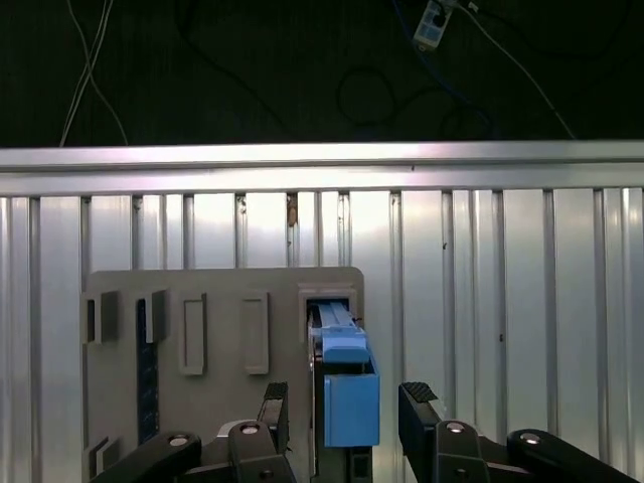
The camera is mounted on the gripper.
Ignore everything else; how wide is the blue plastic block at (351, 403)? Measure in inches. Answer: 0.8 inches
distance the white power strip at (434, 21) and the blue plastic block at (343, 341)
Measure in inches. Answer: 48.6 inches
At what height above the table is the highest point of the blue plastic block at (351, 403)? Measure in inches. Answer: 6.3 inches
